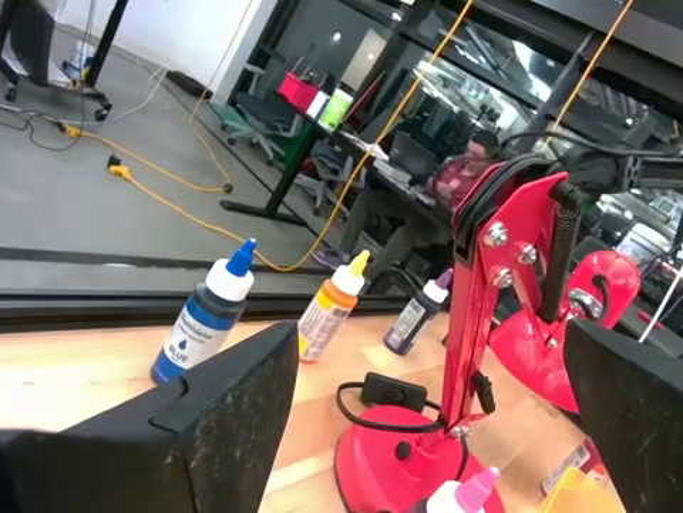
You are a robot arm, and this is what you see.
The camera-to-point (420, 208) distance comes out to 2.02 m.
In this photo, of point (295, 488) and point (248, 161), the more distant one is point (248, 161).
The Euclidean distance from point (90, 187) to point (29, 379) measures 2.29 m.
